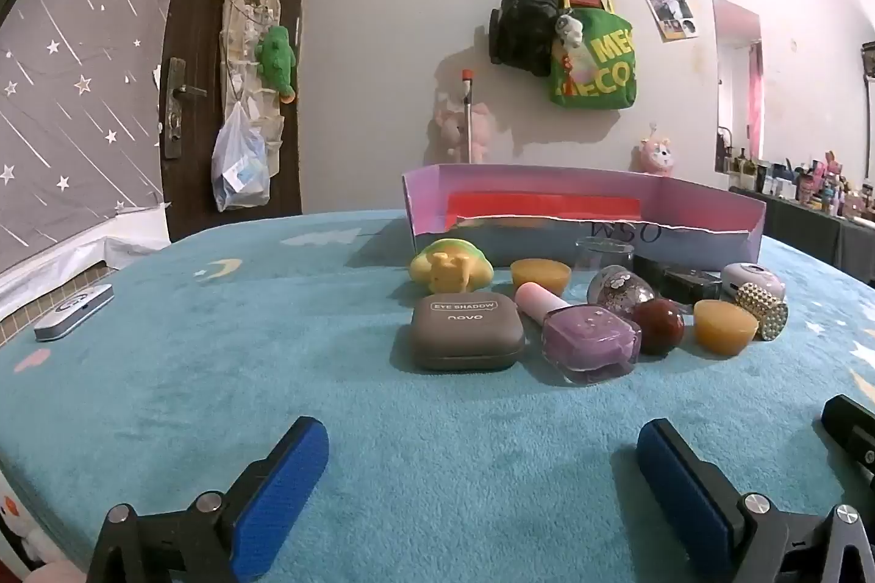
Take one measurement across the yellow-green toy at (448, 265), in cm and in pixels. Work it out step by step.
Real span ≈ 4.7 cm
Endpoints: (409, 267), (490, 264)
Apparent span = sqrt((490 - 409)^2 + (267 - 264)^2) = 81 px
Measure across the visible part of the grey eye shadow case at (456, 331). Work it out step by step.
Real span ≈ 4.6 cm
Endpoints: (410, 333), (522, 329)
Apparent span = sqrt((522 - 410)^2 + (333 - 329)^2) = 112 px
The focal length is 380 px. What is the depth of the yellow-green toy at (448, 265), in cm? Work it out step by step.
Distance from the camera = focal length * real span / apparent span = 380 * 4.7 / 81 = 22.0 cm
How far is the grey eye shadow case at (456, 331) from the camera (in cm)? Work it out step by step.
Distance from the camera = focal length * real span / apparent span = 380 * 4.6 / 112 = 15.6 cm
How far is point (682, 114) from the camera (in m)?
1.236
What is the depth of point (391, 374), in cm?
15.1
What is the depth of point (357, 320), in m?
0.196
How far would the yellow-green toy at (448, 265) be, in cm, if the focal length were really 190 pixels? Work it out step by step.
Distance from the camera = focal length * real span / apparent span = 190 * 4.7 / 81 = 11.0 cm
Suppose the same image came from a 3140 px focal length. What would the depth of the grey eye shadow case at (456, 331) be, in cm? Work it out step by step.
Distance from the camera = focal length * real span / apparent span = 3140 * 4.6 / 112 = 129.0 cm
